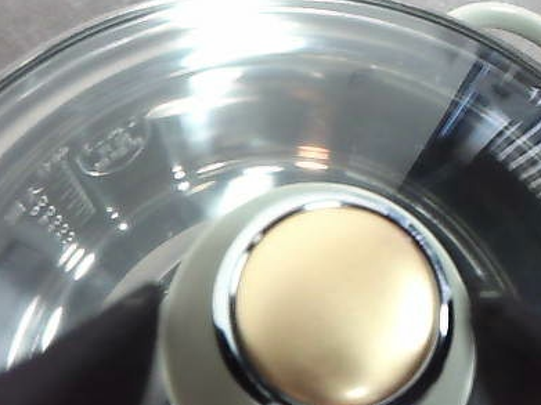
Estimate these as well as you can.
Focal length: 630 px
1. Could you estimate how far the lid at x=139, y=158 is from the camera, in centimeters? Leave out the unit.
22.3
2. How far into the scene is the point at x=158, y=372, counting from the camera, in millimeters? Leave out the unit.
125
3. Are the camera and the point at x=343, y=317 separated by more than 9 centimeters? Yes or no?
Yes.
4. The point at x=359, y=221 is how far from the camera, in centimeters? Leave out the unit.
12.7
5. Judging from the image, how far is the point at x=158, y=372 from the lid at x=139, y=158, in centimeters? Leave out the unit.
11.2
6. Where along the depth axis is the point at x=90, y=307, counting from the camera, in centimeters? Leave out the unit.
22.4
